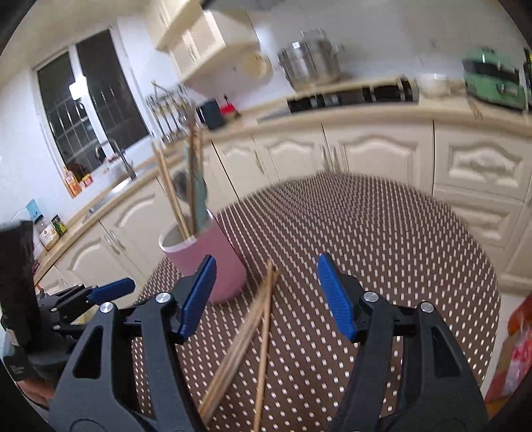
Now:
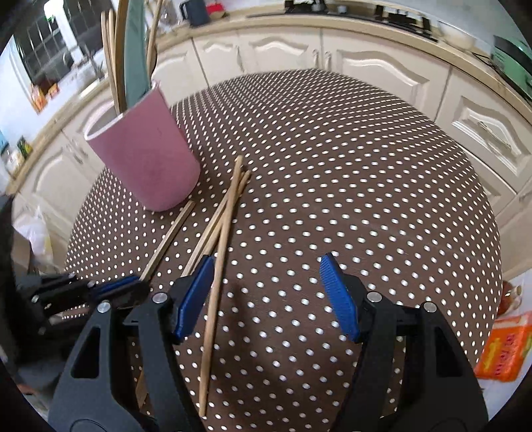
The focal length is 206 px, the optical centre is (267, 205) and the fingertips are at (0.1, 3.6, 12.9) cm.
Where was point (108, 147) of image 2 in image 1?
[184, 260]
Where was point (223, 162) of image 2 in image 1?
[261, 262]
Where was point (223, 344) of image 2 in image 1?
[271, 406]
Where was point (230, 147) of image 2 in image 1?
[265, 251]
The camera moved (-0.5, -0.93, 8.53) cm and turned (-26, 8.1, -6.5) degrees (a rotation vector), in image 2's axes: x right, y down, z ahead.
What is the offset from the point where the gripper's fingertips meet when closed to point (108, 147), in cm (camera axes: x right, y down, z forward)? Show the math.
In image 1: (184, 260)
Lens distortion: too large to triangulate
Depth ~ 12.1 cm
Right of the camera ~ -12.4 cm
Down from the camera ~ -4.6 cm
From the fingertips = (right, down, depth) - fingertips = (-12.4, -4.6, 12.1) - (0.1, 3.6, 12.9) = (-12.5, -8.2, -0.8) cm
Between the fingers? no
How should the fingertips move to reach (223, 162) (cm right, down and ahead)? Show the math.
In image 1: (261, 262)
Lens distortion: small
Corrected for the turn = (261, 262) rotated by (26, -8.1, 6.5) degrees = (230, 164)
Parallax in x = 230 - 223 = 7 px, too small to triangulate
Depth ~ 21.8 cm
Right of the camera ~ -4.8 cm
Down from the camera ~ -4.7 cm
From the fingertips = (right, down, depth) - fingertips = (-4.8, -4.7, 21.8) - (0.1, 3.6, 12.9) = (-4.9, -8.3, 8.9) cm
Between the fingers? no
